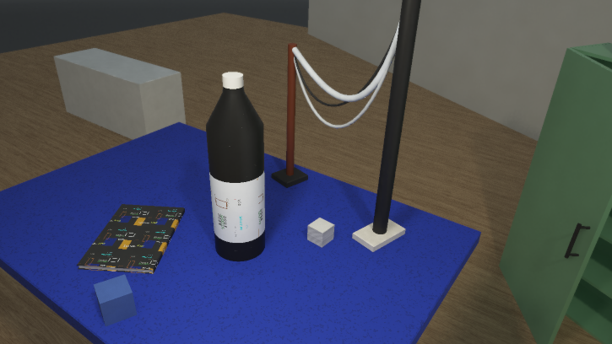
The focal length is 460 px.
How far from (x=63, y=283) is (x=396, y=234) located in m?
0.563

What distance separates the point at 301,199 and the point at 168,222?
0.890 feet

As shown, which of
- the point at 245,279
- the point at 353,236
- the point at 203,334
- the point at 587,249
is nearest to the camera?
the point at 203,334

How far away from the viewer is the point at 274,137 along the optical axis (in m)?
2.861

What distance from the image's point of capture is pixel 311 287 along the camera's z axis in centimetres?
72.7

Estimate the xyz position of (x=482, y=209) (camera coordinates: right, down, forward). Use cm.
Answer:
(85.5, 18.2, 222.0)

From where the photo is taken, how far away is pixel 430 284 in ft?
2.436

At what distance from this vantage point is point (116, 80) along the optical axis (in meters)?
2.620

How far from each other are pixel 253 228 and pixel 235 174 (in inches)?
4.40

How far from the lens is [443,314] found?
5.285 feet

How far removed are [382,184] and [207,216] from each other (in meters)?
0.347

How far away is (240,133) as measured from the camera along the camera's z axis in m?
0.664

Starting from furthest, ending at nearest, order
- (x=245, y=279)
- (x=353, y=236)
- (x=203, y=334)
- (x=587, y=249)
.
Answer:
(x=587, y=249)
(x=353, y=236)
(x=245, y=279)
(x=203, y=334)

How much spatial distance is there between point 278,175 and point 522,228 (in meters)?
1.084

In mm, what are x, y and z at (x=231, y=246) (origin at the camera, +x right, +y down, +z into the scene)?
(-124, 125, 760)

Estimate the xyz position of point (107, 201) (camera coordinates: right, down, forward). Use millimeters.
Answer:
(-402, 59, 924)

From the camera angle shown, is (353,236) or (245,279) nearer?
(245,279)

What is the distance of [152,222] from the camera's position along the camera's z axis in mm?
850

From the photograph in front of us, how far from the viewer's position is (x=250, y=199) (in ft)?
2.371

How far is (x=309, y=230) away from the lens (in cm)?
82.0

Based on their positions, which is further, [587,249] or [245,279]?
[587,249]

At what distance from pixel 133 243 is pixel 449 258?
0.553 meters
